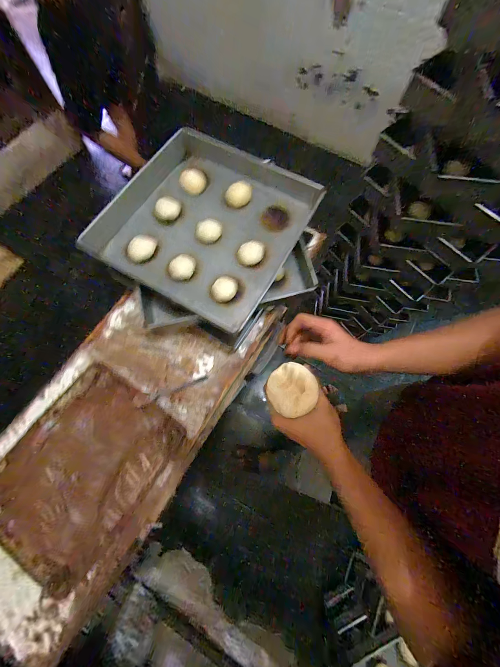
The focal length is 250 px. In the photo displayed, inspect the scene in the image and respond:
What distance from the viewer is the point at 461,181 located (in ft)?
1.723

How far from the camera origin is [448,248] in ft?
2.178

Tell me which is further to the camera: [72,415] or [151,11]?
[72,415]

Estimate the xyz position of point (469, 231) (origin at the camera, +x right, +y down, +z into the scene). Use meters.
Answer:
(0.547, -0.253, 0.616)

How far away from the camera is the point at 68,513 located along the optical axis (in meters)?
0.507

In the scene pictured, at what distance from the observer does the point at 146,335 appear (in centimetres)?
67.0

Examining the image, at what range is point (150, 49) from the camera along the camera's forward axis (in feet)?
1.498

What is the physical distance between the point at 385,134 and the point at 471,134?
145mm

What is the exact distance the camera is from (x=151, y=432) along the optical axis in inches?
23.10

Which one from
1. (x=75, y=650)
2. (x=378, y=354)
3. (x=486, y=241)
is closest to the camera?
(x=378, y=354)

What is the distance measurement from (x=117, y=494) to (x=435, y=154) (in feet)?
3.162

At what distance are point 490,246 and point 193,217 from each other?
76.2cm

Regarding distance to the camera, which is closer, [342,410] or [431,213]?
[342,410]

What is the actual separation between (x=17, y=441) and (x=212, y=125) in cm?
83.2

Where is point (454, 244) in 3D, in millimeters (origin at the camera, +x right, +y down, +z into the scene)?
(538, -234, 650)

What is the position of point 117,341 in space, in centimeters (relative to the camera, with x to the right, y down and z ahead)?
(-35.4, 2.2, 66.1)

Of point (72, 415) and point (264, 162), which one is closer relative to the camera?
point (72, 415)

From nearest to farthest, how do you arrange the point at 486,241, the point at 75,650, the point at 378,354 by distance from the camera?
the point at 378,354
the point at 75,650
the point at 486,241

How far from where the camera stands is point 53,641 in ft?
1.513

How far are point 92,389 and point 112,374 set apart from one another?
0.050 meters

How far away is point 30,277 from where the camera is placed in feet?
2.694

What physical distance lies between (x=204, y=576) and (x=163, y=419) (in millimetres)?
302

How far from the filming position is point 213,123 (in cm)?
58.0
